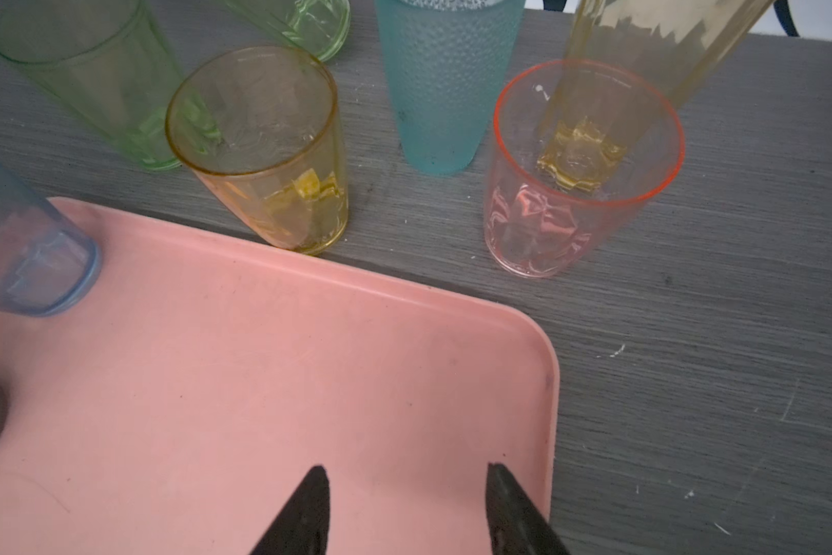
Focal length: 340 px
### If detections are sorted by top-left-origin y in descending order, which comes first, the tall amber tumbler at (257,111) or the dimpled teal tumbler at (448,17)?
The tall amber tumbler

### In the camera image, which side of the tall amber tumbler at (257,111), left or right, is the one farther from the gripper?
Left

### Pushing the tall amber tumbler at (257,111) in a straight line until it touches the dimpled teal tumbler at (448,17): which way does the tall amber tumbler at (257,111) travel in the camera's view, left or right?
Right

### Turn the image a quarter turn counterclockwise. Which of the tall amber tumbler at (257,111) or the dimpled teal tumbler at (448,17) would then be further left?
The dimpled teal tumbler

